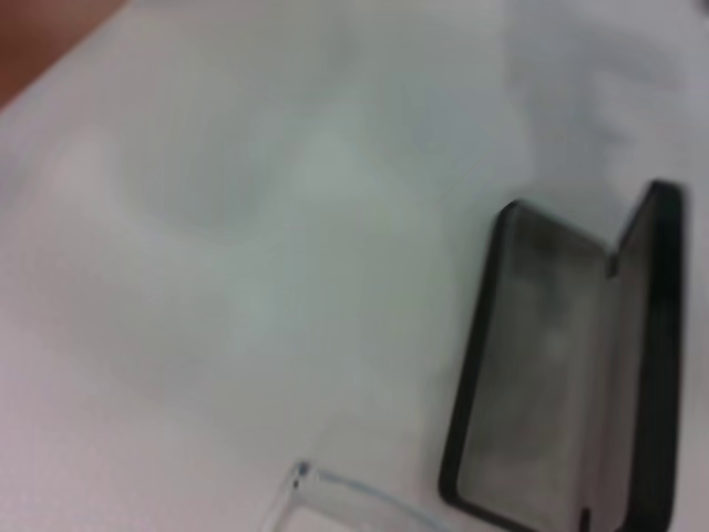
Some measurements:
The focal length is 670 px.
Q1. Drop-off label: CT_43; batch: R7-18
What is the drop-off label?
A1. The drop-off label is CT_43.

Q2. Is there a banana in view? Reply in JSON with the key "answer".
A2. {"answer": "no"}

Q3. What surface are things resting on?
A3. They are resting on a pale, whitish, slightly shiny surface.

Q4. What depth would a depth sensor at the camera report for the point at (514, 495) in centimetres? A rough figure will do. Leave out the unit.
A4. 28

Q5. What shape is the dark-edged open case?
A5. Rectangular with rounded corners

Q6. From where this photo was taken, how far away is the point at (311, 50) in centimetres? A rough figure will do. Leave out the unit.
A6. 33

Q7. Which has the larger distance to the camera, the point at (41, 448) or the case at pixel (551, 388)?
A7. case at pixel (551, 388)

